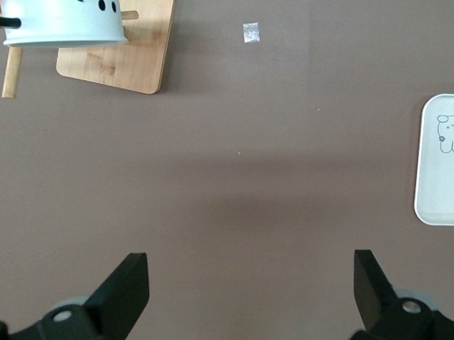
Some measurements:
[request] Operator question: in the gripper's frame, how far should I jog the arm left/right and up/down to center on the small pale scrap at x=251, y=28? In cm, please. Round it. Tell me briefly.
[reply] Go 3 cm to the left and 18 cm up.
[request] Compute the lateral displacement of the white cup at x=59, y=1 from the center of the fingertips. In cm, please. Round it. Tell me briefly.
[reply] Estimate: 16 cm to the left.
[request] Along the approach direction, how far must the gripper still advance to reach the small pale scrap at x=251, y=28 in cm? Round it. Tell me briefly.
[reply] About 40 cm, forward only.
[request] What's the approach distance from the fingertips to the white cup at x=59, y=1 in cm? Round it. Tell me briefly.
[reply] I'd say 12 cm.
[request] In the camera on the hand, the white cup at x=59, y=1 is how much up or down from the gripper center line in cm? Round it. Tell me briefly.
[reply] Should be 15 cm up.
